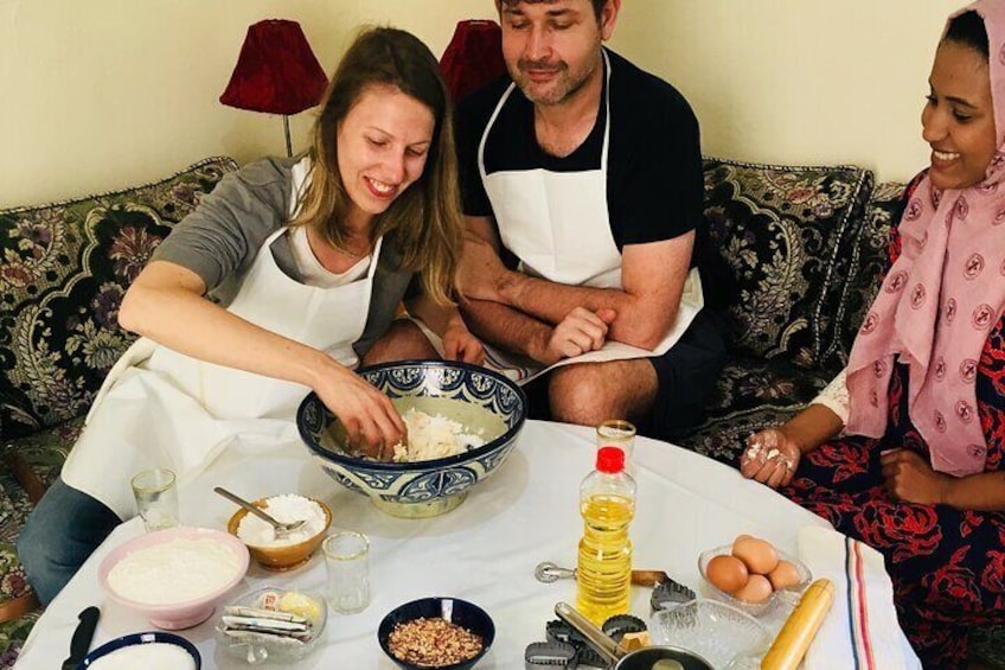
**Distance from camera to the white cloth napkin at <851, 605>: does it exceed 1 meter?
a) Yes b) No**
a) Yes

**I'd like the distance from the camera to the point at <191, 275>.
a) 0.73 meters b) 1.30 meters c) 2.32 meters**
c) 2.32 meters

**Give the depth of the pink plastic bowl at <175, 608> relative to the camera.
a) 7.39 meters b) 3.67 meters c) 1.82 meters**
c) 1.82 meters

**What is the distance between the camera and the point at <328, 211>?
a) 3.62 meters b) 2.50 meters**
b) 2.50 meters

